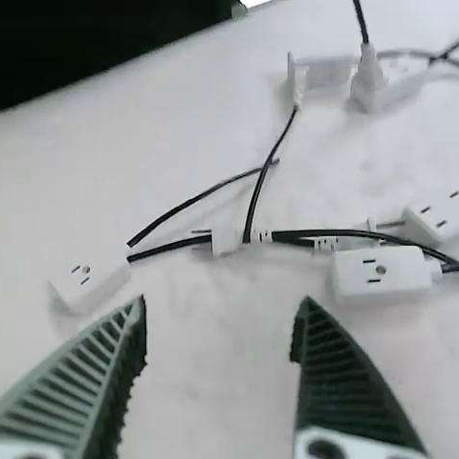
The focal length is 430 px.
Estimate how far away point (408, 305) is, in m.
0.247
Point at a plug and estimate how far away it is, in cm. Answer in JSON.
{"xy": [375, 274], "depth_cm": 24.2}
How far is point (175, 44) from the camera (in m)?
0.432
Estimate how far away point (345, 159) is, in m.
0.310
